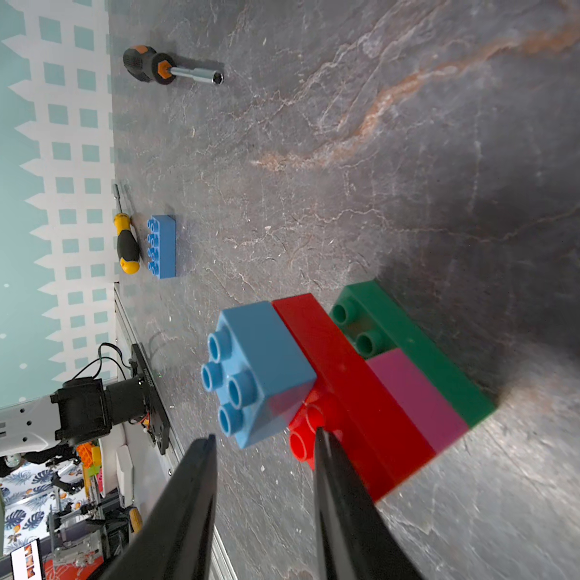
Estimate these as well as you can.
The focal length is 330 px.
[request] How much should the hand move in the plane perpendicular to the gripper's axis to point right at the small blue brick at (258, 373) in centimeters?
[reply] left by 0.1 and up by 2.3
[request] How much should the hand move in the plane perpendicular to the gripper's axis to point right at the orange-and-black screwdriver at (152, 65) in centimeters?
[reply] left by 10.6 and up by 12.1
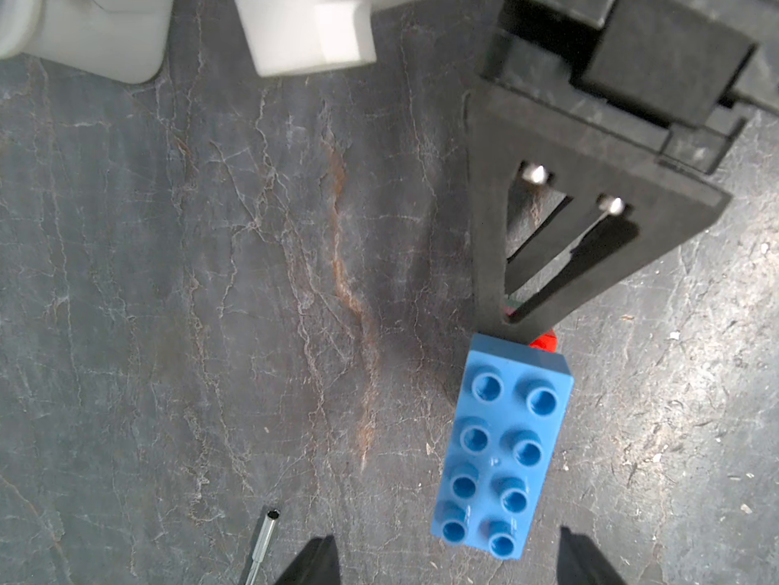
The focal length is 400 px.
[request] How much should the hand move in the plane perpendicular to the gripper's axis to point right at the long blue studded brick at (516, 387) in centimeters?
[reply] right by 2.3 and up by 2.1
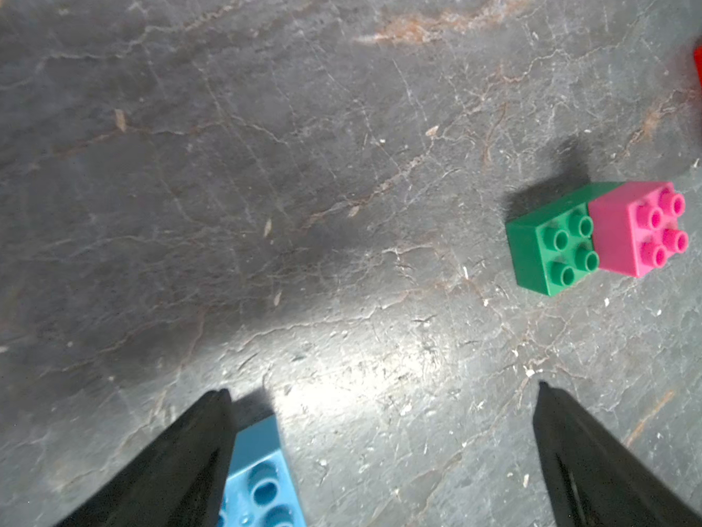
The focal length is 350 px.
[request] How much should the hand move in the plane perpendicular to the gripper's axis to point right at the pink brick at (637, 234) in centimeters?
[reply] right by 11.0 and up by 1.4
